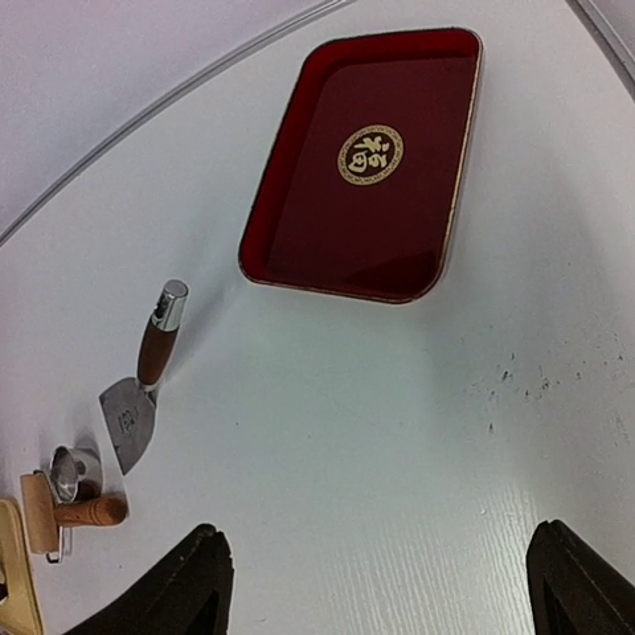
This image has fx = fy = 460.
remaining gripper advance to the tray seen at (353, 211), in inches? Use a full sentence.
Measured along the approach axis, the fingertips are short of the tray seen at (353, 211) by 10.9 inches.
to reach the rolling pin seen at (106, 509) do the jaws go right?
No
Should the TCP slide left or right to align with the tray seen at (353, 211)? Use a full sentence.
With the gripper as reference, the tray seen at (353, 211) sits to the left.
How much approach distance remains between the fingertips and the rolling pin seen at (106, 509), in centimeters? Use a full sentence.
Moving straight along its axis, the tool tip reaches the level of the rolling pin seen at (106, 509) after 17.1 centimeters.
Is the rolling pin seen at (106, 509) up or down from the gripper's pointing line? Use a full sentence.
For pointing at the rolling pin seen at (106, 509), the required vertical shift in gripper coordinates is down.
